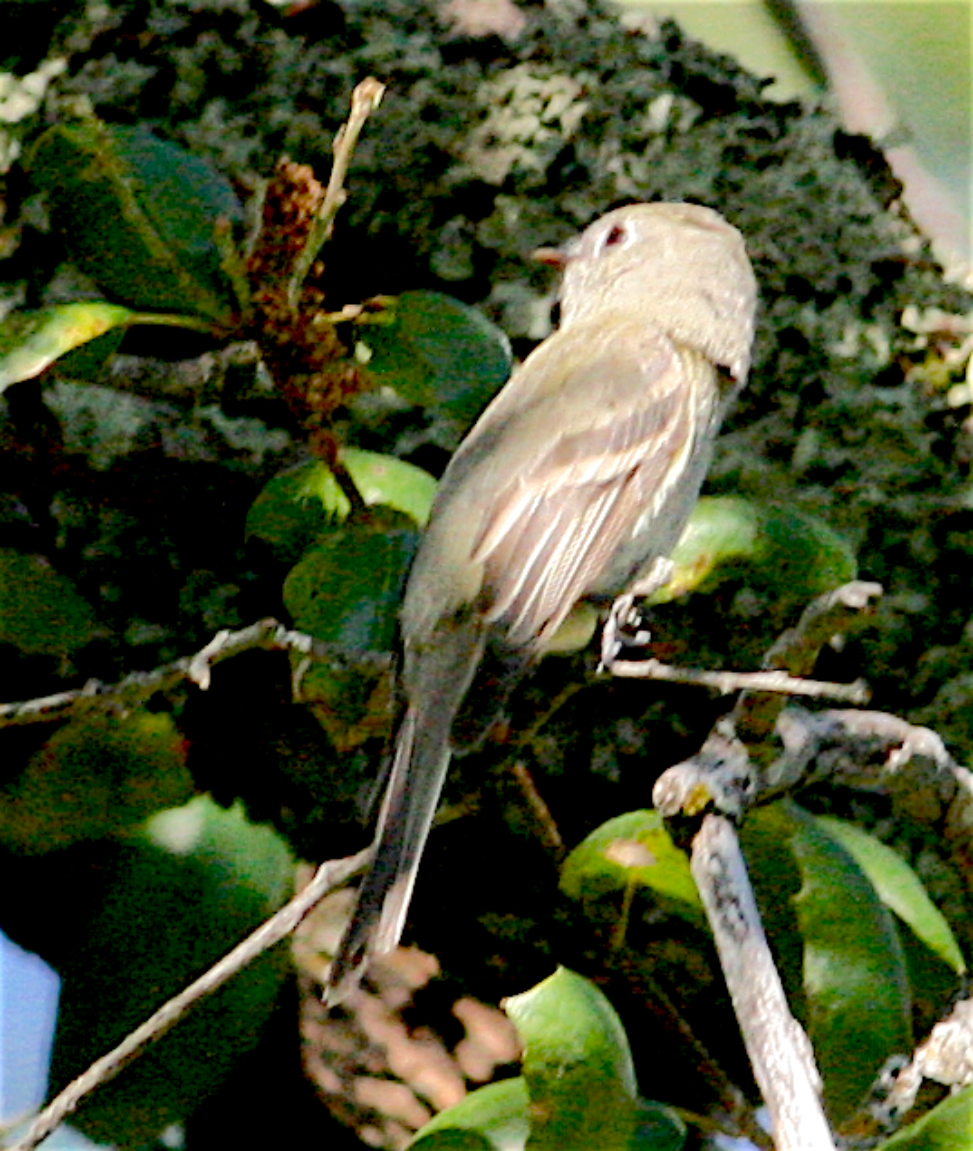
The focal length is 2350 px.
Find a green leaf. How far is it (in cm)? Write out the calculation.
Location: (848, 967)
Opposite edges: (798, 807), (867, 1093)
Size in pixels = √((867 - 798)² + (1093 - 807)²) = 294 px
Physical size ≈ 4.2 cm
Distance from the camera = focal length × physical size / size in pixels = 2350 × 4.2 / 294 = 33.6 cm
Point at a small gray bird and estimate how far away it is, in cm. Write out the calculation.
Location: (560, 497)
Opposite edges: (332, 997), (707, 209)
Size in pixels = √((707 - 332)² + (997 - 209)²) = 873 px
Physical size ≈ 13.6 cm
Distance from the camera = focal length × physical size / size in pixels = 2350 × 13.6 / 873 = 36.6 cm
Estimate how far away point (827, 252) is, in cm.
43.8
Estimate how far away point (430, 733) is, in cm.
33.6
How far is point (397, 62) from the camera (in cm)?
42.7
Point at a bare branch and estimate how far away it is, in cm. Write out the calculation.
Location: (741, 680)
Opposite edges: (607, 667), (868, 695)
Size in pixels = √((868 - 607)² + (695 - 667)²) = 262 px
Physical size ≈ 3.5 cm
Distance from the camera = focal length × physical size / size in pixels = 2350 × 3.5 / 262 = 31.4 cm
